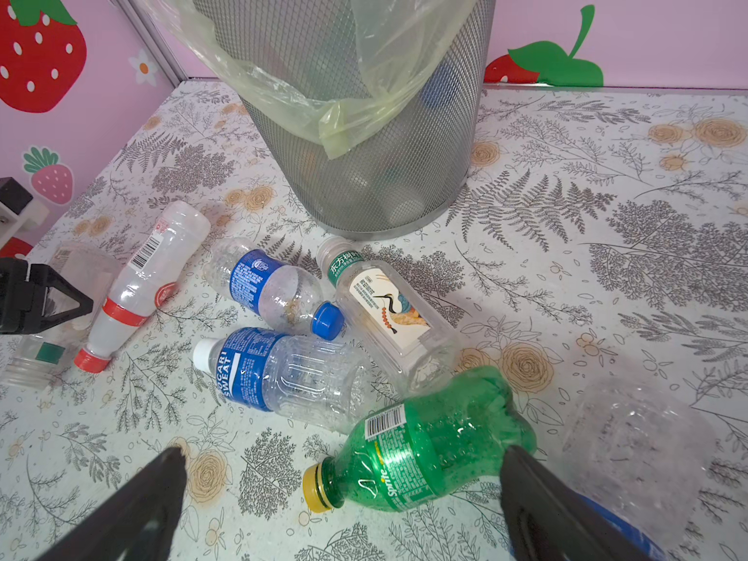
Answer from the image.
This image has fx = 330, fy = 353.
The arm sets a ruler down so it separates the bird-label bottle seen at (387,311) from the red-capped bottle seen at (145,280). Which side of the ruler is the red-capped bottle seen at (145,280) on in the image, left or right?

left

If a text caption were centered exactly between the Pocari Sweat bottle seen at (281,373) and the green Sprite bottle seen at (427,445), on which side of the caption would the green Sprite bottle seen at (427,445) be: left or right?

right

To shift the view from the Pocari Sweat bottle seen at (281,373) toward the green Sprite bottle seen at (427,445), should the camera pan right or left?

right

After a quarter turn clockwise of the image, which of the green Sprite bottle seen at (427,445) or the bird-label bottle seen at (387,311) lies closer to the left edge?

the green Sprite bottle

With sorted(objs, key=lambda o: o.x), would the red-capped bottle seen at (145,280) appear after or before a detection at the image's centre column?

before

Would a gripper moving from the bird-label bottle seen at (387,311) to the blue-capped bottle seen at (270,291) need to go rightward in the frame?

no

